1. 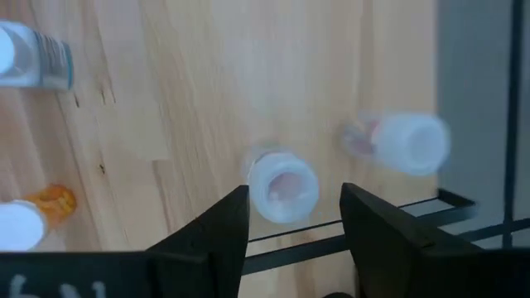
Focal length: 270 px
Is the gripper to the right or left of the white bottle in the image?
right

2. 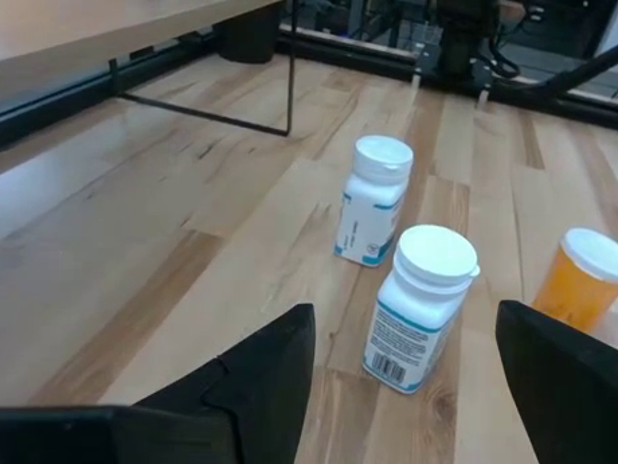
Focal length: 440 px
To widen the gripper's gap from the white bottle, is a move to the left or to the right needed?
left

